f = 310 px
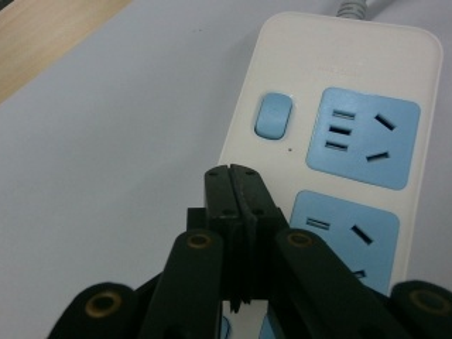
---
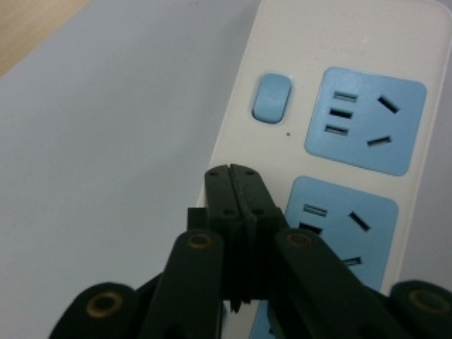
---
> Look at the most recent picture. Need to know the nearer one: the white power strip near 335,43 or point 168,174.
The white power strip near 335,43, I think.
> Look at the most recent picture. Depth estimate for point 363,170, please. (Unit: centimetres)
About 10.8 cm.
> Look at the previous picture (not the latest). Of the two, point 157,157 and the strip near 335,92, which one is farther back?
Point 157,157, by depth.
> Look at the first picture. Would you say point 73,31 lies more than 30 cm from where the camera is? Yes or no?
no
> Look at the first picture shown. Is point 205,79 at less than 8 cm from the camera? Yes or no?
no
